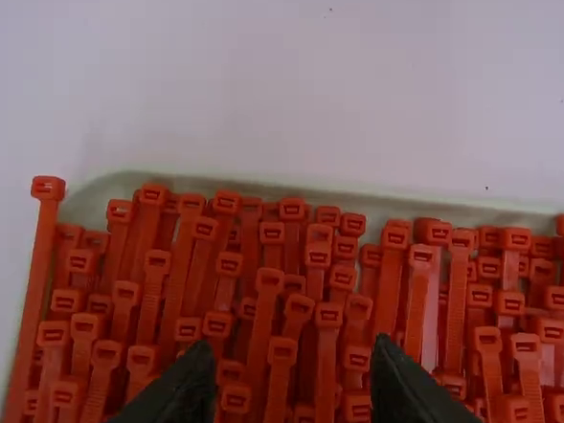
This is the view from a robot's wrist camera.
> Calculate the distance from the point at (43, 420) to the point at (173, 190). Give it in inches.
It comes to 3.4 in.
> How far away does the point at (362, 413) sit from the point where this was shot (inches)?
About 4.6 in.
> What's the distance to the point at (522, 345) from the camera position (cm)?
The point at (522, 345) sits about 12.2 cm away.
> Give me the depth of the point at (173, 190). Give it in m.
Somewhere near 0.144 m.
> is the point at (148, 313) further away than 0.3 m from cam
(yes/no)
No
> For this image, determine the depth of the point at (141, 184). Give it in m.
I'd say 0.143 m.
